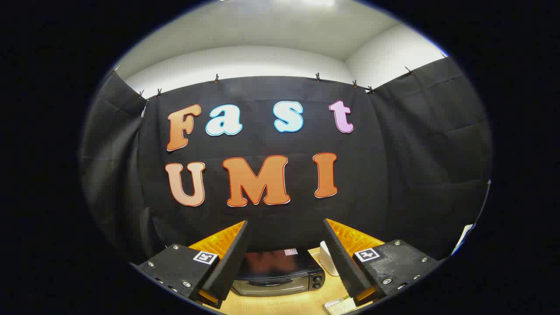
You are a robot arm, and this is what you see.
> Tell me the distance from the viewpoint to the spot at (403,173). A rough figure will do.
Close to 79 centimetres.
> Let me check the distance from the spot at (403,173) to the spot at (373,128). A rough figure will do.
They're about 47 centimetres apart.
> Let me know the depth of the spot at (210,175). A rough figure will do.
Depth: 69 centimetres.
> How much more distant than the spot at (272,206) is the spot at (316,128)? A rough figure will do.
Depth difference is 12 centimetres.
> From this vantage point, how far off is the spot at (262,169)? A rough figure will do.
Maybe 73 centimetres.
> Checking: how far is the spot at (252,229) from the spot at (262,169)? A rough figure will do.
Roughly 39 centimetres in a straight line.
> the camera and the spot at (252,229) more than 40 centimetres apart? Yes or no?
yes
